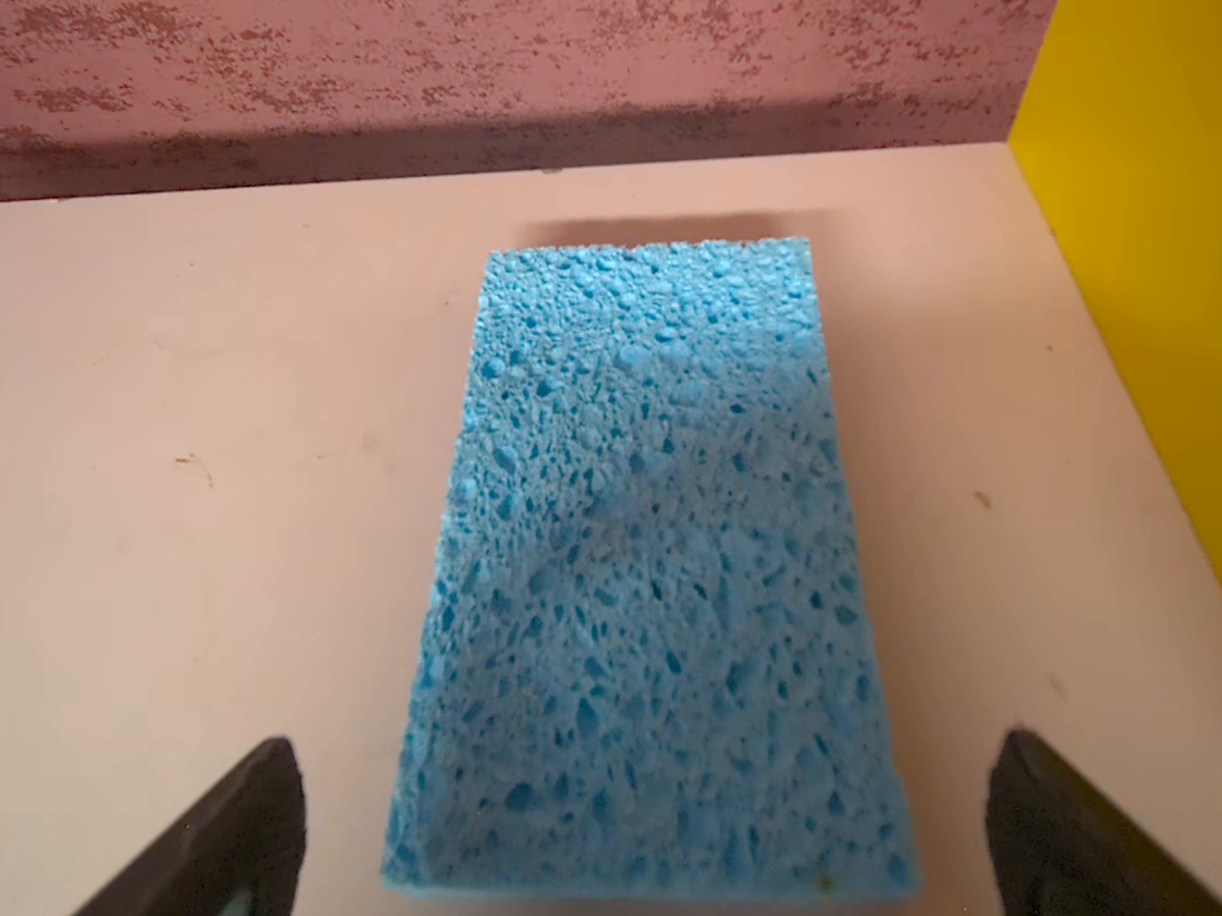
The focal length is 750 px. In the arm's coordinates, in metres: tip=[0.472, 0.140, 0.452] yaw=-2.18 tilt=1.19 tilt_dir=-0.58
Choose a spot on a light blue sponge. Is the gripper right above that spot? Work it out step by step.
Light blue sponge: at (651, 734)
Spot straight below the gripper: (647, 823)
Error right in the image ~ 0.001 m
Error up in the image ~ 0.011 m
Image right, in the arm's axes = (cos(yaw), sin(yaw)) = (cos(-2.18), sin(-2.18)) = (-0.572, -0.820)
Image up, in the arm's axes = (-sin(yaw), cos(yaw)) = (0.820, -0.572)
Move = error right * image right + error up * image up = 0.001 * (-0.572, -0.820) + 0.011 * (0.820, -0.572) = (0.008, -0.007) m
New position = tip + move = (0.472, 0.140) + (0.008, -0.007) = (0.480, 0.133) m
Distance to move = sqrt(0.008**2 + (-0.007)**2) = 0.011 m
Lined up (within 0.02 m)? 0.011 < 0.02, so yes
